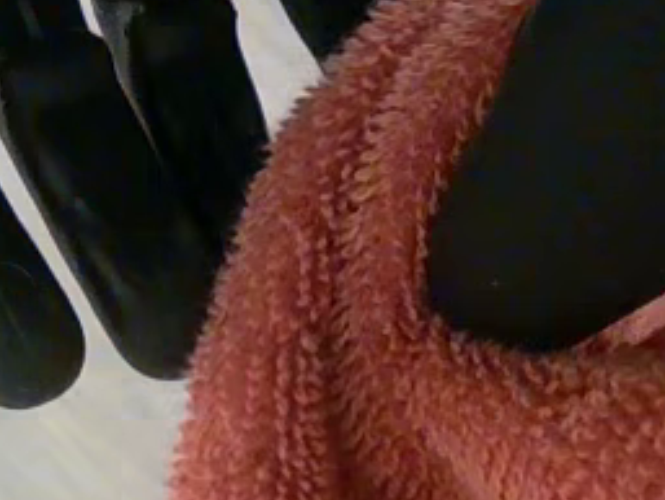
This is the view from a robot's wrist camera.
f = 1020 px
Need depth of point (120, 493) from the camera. 22.1 inches
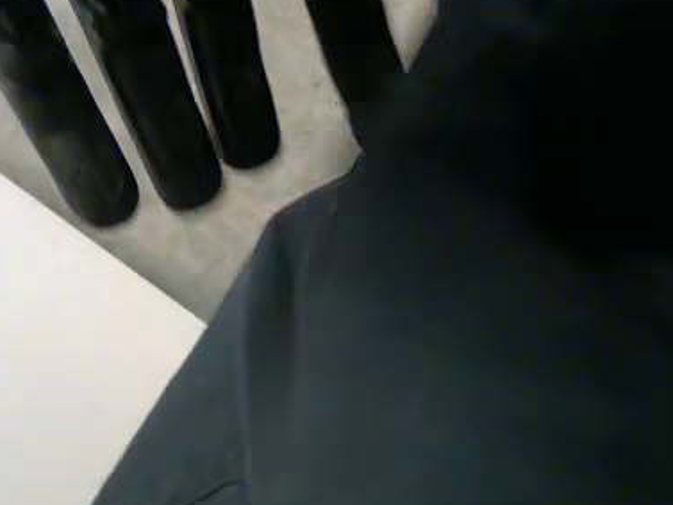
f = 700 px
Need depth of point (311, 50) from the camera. 19.8 inches
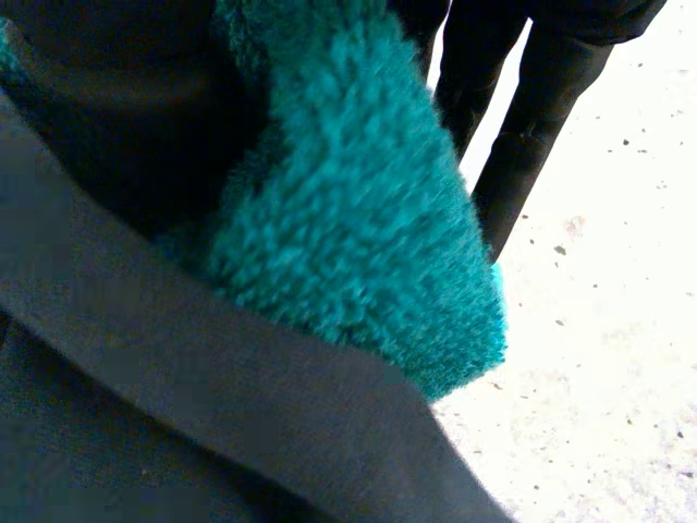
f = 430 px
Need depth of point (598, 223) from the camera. 18.8 inches
